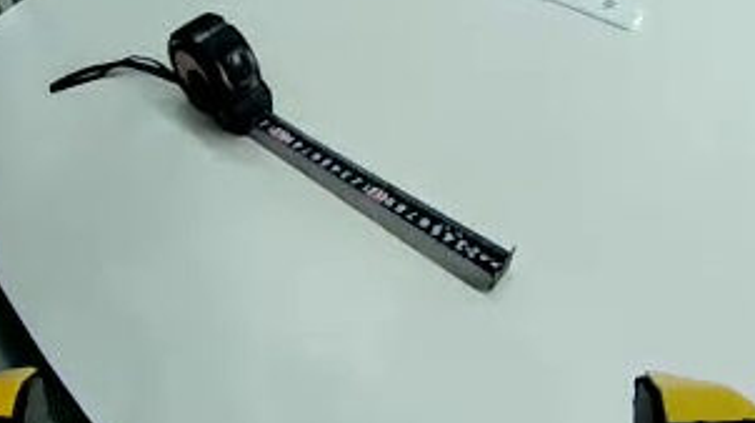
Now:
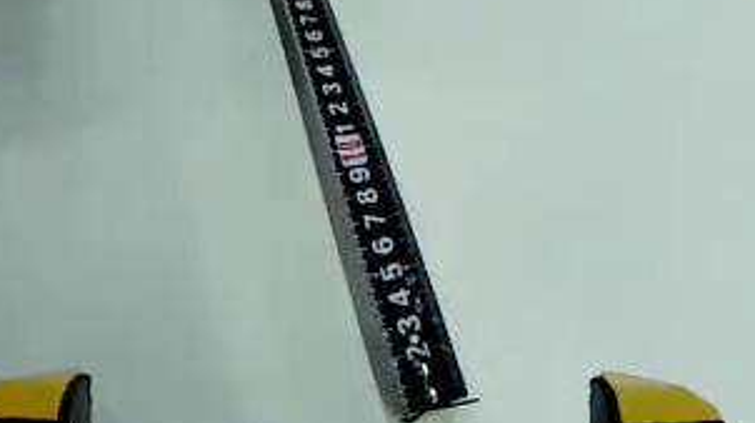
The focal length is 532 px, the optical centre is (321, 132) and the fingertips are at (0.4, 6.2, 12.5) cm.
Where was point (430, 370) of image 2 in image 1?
[485, 256]
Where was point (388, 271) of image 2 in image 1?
[435, 229]
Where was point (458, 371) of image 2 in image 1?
[498, 247]
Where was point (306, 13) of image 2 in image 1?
[302, 148]
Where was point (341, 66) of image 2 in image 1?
[343, 162]
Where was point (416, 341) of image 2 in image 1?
[470, 249]
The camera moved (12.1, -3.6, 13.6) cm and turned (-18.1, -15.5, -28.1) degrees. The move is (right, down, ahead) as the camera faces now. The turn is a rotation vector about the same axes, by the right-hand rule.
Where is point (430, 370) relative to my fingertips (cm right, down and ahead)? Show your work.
Match in image 1: (485, 256)
Lens distortion: large, but it mostly cancels out here
Corrected for the turn = (485, 256) rotated by (18.1, 15.5, 28.1) degrees = (598, 198)
Parallax in y = 198 - 370 = -172 px
Pixels from centre = 198 - 132 = 66 px
Depth = (focal length * move down - pixels from centre * move ahead) / parallax = (532 * (-3.6) - 66 * 13.6) / (-172) = (-1915.2 - 897.6) / (-172) = -2812.8 / (-172) = 16.4 cm
Right of the camera: about 3.6 cm
Down from the camera: about 8.0 cm
From the fingertips = (right, down, depth) - fingertips = (3.6, 8.0, 16.4) - (0.4, 6.2, 12.5) = (3.2, 1.8, 3.9) cm
Would closing now pinch that exact spot? no
